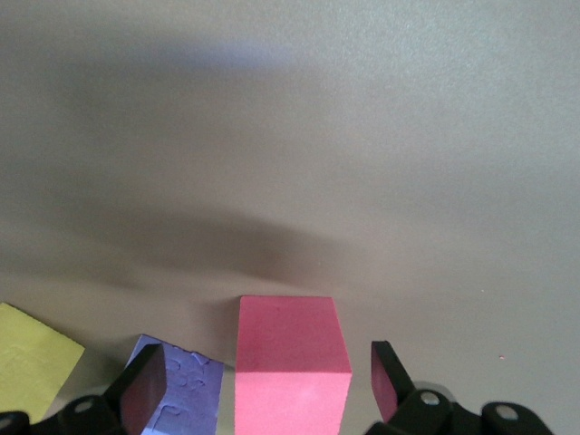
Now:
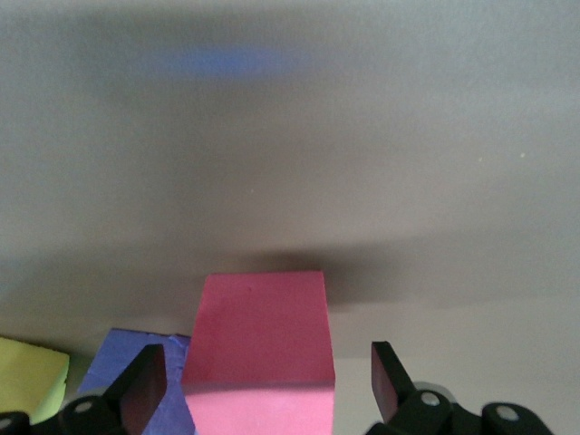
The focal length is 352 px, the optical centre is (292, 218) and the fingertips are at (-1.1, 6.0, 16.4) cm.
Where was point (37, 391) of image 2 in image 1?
[58, 375]
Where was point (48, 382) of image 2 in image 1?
[67, 368]
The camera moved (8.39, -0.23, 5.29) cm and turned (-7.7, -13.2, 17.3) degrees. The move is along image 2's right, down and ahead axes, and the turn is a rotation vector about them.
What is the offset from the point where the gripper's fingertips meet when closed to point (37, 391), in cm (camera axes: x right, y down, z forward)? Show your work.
Match in image 1: (58, 375)
Lens distortion: small
With the camera's turn undone = (58, 375) rotated by (7.7, 13.2, -17.3) degrees = (209, 351)
Disparity in x = 209 - 37 = 172 px
Pixels from centre = 209 - 292 = -83 px
Depth = (focal length * move right - pixels from centre * move ahead) / disparity = (352 * 8.39 - (-83) * 5.29) / 172 = (2953.28 - (-439.07)) / 172 = 3392.35 / 172 = 19.7 cm
Right of the camera ~ -14.4 cm
Down from the camera ~ 9.8 cm
Offset = (right, down, depth) - fingertips = (-14.4, 9.8, 19.7) - (-1.1, 6.0, 16.4) = (-13.3, 3.8, 3.3) cm
Is that point where the fingertips would close? no
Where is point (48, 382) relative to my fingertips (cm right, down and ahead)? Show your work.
Match in image 1: (67, 368)
Lens distortion: small
With the camera's turn undone = (67, 368) rotated by (7.7, 13.2, -17.3) degrees = (214, 344)
Disparity in x = 214 - 48 = 166 px
Pixels from centre = 214 - 292 = -78 px
Depth = (focal length * move right - pixels from centre * move ahead) / disparity = (352 * 8.39 - (-78) * 5.29) / 166 = (2953.28 - (-412.62)) / 166 = 3365.9 / 166 = 20.3 cm
Right of the camera ~ -14.3 cm
Down from the camera ~ 9.5 cm
Offset = (right, down, depth) - fingertips = (-14.3, 9.5, 20.3) - (-1.1, 6.0, 16.4) = (-13.2, 3.5, 3.9) cm
Is that point where the fingertips would close? no
